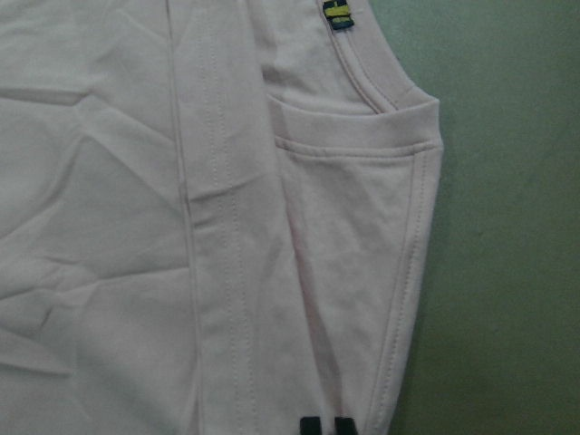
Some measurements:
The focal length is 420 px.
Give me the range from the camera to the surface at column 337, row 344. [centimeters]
16.9 cm
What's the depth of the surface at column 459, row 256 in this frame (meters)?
0.175 m
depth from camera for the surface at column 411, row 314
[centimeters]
17.0 cm
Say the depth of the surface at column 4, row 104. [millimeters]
202 mm
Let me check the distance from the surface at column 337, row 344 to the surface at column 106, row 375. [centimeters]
9.5 cm
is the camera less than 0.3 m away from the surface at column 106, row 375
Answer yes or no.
Yes
